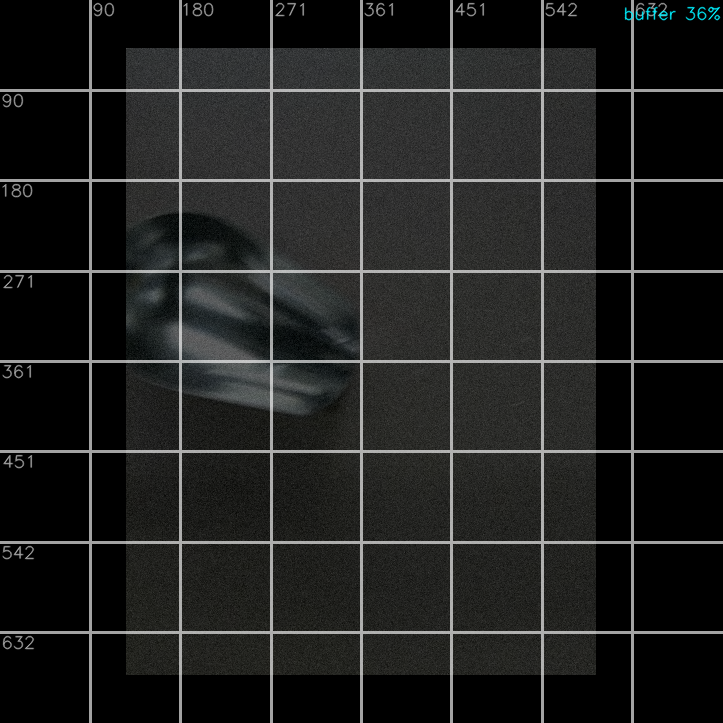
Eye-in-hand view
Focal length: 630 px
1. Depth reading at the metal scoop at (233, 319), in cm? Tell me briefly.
Maybe 36.0 centimetres.
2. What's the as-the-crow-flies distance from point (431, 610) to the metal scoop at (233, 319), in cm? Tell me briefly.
I get 20.6 centimetres.
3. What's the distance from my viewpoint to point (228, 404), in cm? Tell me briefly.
It's about 38.2 centimetres away.
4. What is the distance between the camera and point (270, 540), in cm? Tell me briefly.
37.8 centimetres from the camera.
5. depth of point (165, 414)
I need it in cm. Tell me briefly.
It's 38.3 centimetres away.
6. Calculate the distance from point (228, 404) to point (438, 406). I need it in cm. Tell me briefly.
~12.7 centimetres
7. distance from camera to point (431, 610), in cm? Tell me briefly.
Looks like 37.3 centimetres.
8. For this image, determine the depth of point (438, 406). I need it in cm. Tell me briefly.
Roughly 37.7 centimetres.
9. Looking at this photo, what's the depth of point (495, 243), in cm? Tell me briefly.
I'd estimate 37.9 centimetres.
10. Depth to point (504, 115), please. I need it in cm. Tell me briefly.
Roughly 38.2 centimetres from the viewpoint.
